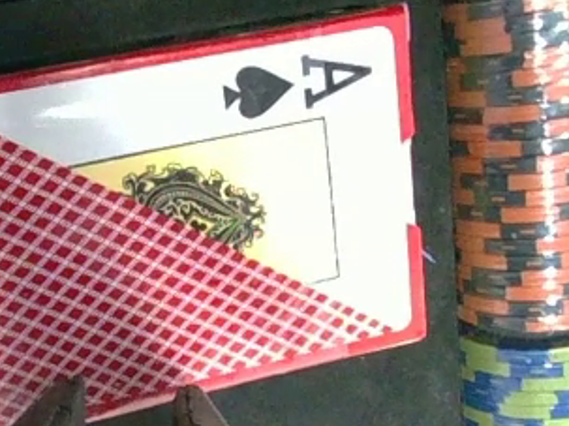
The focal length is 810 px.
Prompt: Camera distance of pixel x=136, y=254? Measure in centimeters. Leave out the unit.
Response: 14.4

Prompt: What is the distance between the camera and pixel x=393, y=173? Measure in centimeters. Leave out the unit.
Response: 16.0

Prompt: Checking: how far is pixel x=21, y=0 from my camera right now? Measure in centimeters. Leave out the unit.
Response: 13.9

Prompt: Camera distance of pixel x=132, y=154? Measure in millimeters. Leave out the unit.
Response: 141

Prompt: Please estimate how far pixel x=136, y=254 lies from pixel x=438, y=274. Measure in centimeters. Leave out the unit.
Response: 6.8

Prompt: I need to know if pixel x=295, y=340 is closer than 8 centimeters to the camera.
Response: no

